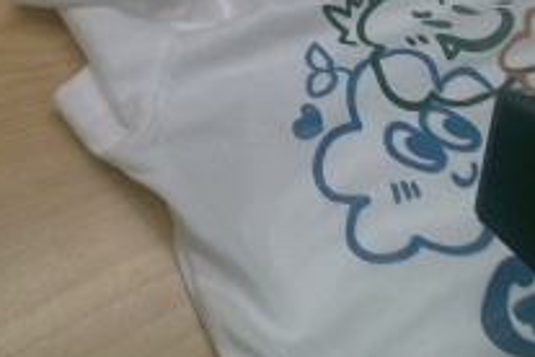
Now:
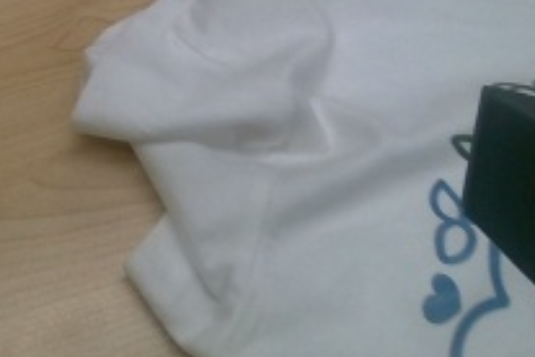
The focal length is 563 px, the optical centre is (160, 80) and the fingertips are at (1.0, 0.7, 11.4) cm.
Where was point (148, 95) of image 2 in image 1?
out of view
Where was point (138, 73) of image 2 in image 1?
out of view
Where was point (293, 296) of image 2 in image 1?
[189, 119]
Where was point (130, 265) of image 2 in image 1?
[57, 100]
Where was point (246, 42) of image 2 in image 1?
out of view
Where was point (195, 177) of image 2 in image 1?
[111, 32]
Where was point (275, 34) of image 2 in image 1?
out of view
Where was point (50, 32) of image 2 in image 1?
out of view
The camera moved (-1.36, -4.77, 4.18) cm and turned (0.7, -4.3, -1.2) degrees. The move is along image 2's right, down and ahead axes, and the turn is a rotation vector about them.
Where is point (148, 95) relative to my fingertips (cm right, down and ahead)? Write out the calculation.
In image 1: out of view, so can't triangulate
Depth by eye: about 19.0 cm
Right of the camera = (x - centre x) * depth / focal length = (148 - 160) * 19.0 / 563 = -0.4 cm
Down from the camera = (y - centre y) * depth / focal length = (95 - 80) * 19.0 / 563 = 0.5 cm
From the fingertips = (right, down, depth) - fingertips = (-0.4, 0.5, 19.0) - (1.0, 0.7, 11.4) = (-1.4, -0.2, 7.6) cm
Between the fingers? no
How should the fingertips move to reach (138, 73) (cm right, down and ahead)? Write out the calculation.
In image 1: out of view, so can't triangulate
Depth by eye: about 19.5 cm
Right of the camera = (x - centre x) * depth / focal length = (138 - 160) * 19.5 / 563 = -0.8 cm
Down from the camera = (y - centre y) * depth / focal length = (73 - 80) * 19.5 / 563 = -0.2 cm
From the fingertips = (right, down, depth) - fingertips = (-0.8, -0.2, 19.5) - (1.0, 0.7, 11.4) = (-1.8, -0.9, 8.1) cm
Between the fingers? no
